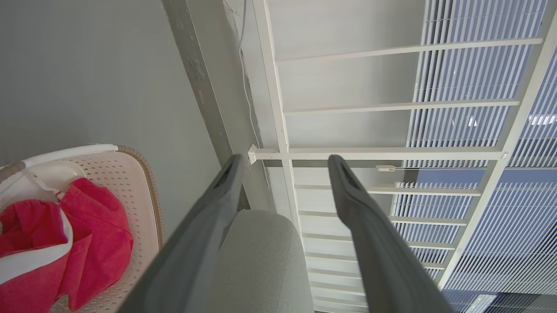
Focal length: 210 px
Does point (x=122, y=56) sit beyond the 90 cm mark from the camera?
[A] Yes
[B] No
[B] No
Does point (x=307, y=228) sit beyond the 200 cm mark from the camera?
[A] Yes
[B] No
[B] No
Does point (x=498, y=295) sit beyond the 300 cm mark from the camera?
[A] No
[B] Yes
[A] No
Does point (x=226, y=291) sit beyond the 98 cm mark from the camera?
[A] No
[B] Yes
[A] No
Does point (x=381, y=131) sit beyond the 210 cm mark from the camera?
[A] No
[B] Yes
[A] No
